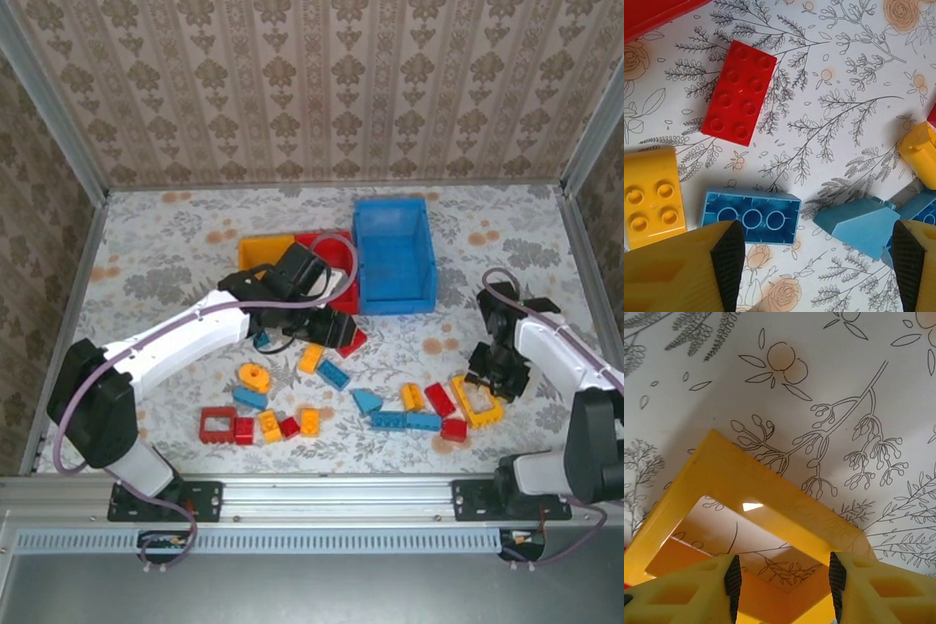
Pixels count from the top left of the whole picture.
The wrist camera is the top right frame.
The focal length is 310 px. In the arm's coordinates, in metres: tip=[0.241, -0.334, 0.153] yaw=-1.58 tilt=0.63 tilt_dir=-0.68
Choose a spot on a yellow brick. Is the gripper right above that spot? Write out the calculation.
Yellow brick: pixel (649, 197)
Going straight down, the gripper lands at: (737, 177)
Gap right in the image ~ -0.055 m
Gap up in the image ~ -0.006 m
Image right, in the arm's axes = (cos(yaw), sin(yaw)) = (cos(-1.58), sin(-1.58)) = (-0.009, -1.000)
Image up, in the arm's axes = (-sin(yaw), cos(yaw)) = (1.000, -0.009)
Move = gap right * image right + gap up * image up = -0.055 * (-0.009, -1.000) + (-0.006) * (1.000, -0.009) = (-0.006, 0.055) m
Goal = tip + move = (0.241, -0.334) + (-0.006, 0.055) = (0.235, -0.279) m
Length of the move = sqrt((-0.006)**2 + 0.055**2) = 0.055 m
Lined up (within 0.02 m)? 0.055 >= 0.02, so no
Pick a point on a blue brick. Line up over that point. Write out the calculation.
Blue brick: pixel (752, 217)
Going straight down, the gripper lands at: (737, 177)
Gap right in the image ~ 0.006 m
Gap up in the image ~ -0.025 m
Image right, in the arm's axes = (cos(yaw), sin(yaw)) = (cos(-1.58), sin(-1.58)) = (-0.009, -1.000)
Image up, in the arm's axes = (-sin(yaw), cos(yaw)) = (1.000, -0.009)
Move = gap right * image right + gap up * image up = 0.006 * (-0.009, -1.000) + (-0.025) * (1.000, -0.009) = (-0.025, -0.006) m
Goal = tip + move = (0.241, -0.334) + (-0.025, -0.006) = (0.216, -0.340) m
Length of the move = sqrt((-0.025)**2 + (-0.006)**2) = 0.026 m
Lined up to begin with (within 0.02 m)? 0.026 >= 0.02, so no
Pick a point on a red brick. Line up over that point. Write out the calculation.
Red brick: pixel (740, 91)
Going straight down, the gripper lands at: (737, 177)
Gap right in the image ~ -0.002 m
Gap up in the image ~ 0.058 m
Image right, in the arm's axes = (cos(yaw), sin(yaw)) = (cos(-1.58), sin(-1.58)) = (-0.009, -1.000)
Image up, in the arm's axes = (-sin(yaw), cos(yaw)) = (1.000, -0.009)
Move = gap right * image right + gap up * image up = -0.002 * (-0.009, -1.000) + 0.058 * (1.000, -0.009) = (0.058, 0.001) m
Goal = tip + move = (0.241, -0.334) + (0.058, 0.001) = (0.299, -0.333) m
Length of the move = sqrt(0.058**2 + 0.001**2) = 0.058 m
Lined up to begin with (within 0.02 m)? 0.058 >= 0.02, so no
